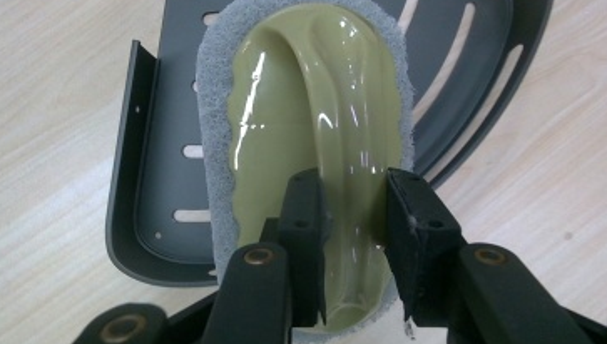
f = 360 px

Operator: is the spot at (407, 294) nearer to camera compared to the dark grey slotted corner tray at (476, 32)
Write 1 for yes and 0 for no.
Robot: 1
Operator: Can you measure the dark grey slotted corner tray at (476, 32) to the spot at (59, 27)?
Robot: A string stretched from the dark grey slotted corner tray at (476, 32) to the spot at (59, 27) would measure 261 mm.
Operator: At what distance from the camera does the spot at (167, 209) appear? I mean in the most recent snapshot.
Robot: The depth of the spot at (167, 209) is 227 mm.
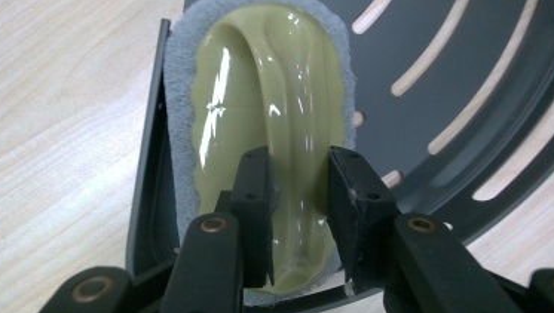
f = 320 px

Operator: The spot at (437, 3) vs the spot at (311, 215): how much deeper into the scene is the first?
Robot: Taking the spot at (311, 215) as the reference, the spot at (437, 3) is farther away by 69 mm.
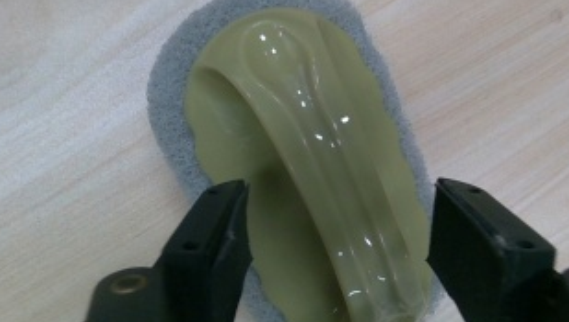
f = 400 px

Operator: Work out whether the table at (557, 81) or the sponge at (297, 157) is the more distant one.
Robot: Seen from the camera, of the table at (557, 81) and the sponge at (297, 157) the further one is the table.
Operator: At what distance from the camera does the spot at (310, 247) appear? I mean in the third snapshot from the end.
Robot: The depth of the spot at (310, 247) is 75 mm.
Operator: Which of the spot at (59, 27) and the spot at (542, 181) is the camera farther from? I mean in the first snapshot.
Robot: Depth comparison of the spot at (59, 27) and the spot at (542, 181): the farther is the spot at (542, 181).
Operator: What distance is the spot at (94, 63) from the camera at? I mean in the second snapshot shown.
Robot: Along the camera's viewing axis, the spot at (94, 63) is 157 mm out.
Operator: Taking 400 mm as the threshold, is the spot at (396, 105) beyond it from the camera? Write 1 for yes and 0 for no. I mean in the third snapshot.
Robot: 0
